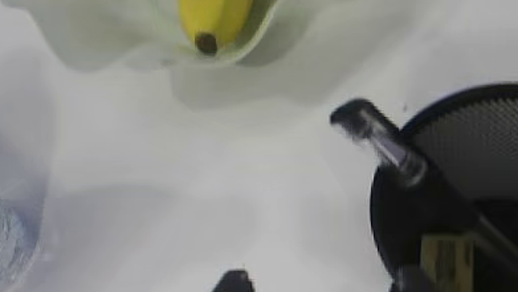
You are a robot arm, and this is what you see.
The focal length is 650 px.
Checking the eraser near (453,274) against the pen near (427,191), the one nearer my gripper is the pen.
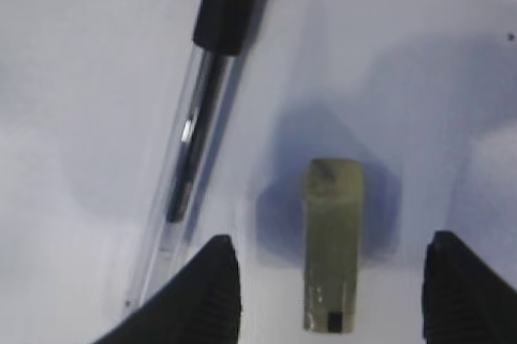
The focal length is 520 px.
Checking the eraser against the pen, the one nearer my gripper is the eraser.
